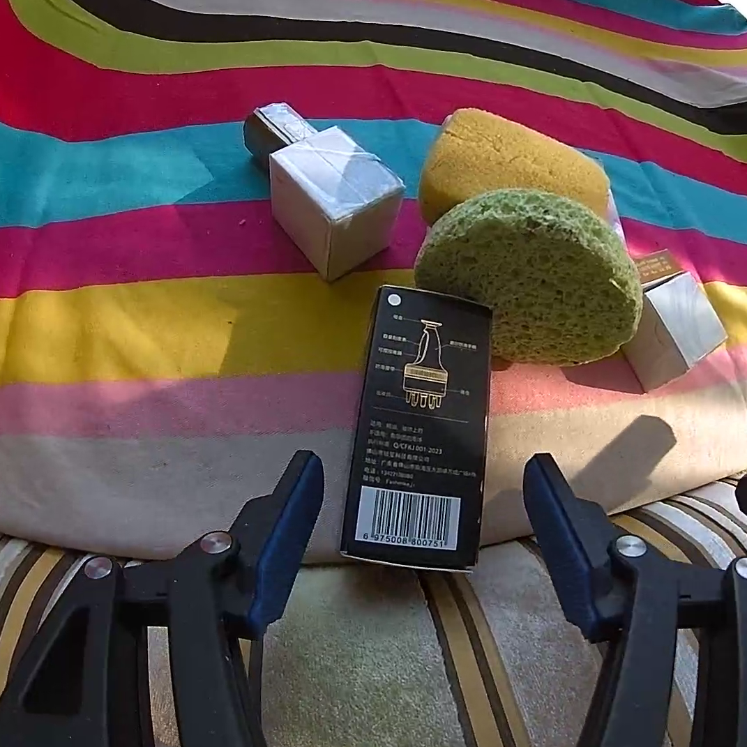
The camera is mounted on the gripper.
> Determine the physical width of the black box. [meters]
0.037 metres
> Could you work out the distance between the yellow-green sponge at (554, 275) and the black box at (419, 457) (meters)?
0.065 metres
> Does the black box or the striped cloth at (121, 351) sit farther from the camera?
The striped cloth
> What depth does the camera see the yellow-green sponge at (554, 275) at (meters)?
0.122 metres
